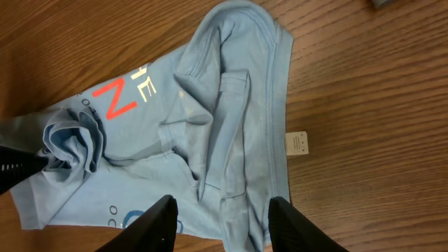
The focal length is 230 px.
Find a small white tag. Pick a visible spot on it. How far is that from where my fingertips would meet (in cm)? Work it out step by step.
Where the fingertips would meet: pixel (221, 208), depth ≈ 9.5 cm
Small white tag: pixel (296, 138), depth ≈ 25.5 cm
Ahead = object depth − fingertip depth = 25.5 − 9.5 = 16.0 cm
Right of the fingertips ≈ 8.4 cm
Down from the fingertips ≈ -1.9 cm
Distance = √(ahead² + right² + down²) = √(16.0² + 8.4² + (-1.9)²) = 18.2 cm
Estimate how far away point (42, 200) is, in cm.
39.4
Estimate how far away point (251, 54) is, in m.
0.250
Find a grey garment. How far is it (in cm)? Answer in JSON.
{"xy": [171, 130], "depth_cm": 28.0}
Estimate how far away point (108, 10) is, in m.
0.290
